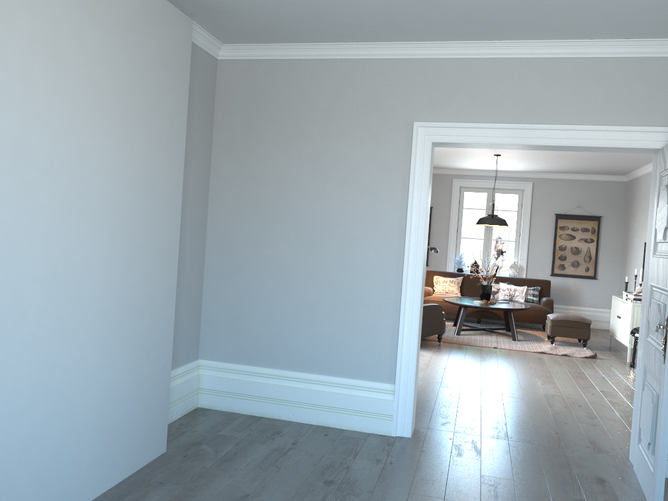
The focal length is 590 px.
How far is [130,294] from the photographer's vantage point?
3.08m

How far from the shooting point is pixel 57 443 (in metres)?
2.63

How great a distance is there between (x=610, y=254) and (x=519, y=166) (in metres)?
2.35

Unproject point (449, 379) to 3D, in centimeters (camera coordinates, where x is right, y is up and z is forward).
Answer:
(116, -130, 591)

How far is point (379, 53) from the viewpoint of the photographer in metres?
4.12

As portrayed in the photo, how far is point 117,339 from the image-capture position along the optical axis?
3.01 meters

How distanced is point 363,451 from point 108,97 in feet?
8.50

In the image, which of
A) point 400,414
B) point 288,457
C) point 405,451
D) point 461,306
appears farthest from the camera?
point 461,306

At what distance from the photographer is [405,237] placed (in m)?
4.12

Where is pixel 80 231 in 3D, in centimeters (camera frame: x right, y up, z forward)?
(-115, 8, 267)

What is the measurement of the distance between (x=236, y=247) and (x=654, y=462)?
3012 millimetres

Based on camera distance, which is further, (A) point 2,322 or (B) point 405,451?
(B) point 405,451

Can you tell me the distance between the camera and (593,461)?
3895 mm

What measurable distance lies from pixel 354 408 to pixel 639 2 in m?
3.06

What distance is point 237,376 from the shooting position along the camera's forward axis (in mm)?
4420

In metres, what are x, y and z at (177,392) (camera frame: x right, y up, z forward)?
(-1.10, -1.00, 4.15)

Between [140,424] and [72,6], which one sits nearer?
[72,6]

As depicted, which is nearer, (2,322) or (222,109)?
(2,322)

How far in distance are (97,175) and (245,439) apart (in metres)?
2.02

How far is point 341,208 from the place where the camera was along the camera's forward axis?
4235 millimetres

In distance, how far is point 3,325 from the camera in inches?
89.6

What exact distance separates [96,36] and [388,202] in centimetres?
218

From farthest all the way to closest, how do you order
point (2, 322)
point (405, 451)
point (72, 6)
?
point (405, 451) > point (72, 6) > point (2, 322)
